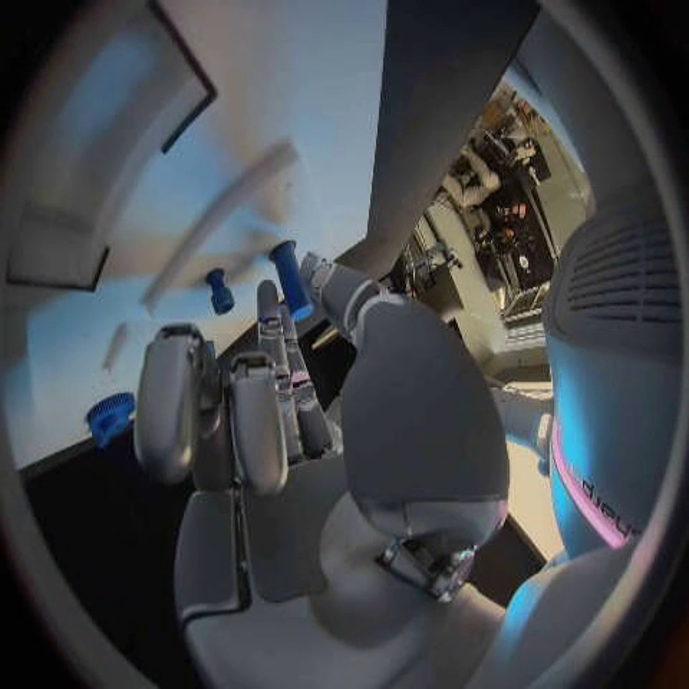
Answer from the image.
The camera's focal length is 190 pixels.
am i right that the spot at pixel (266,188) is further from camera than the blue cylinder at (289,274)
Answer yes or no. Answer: no
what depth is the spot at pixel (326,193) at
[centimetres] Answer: 11.6
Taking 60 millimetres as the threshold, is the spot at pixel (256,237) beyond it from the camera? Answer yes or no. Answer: yes
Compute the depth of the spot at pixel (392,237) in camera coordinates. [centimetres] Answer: 30.8
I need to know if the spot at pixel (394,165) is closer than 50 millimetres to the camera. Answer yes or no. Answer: no
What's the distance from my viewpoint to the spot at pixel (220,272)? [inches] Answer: 4.0
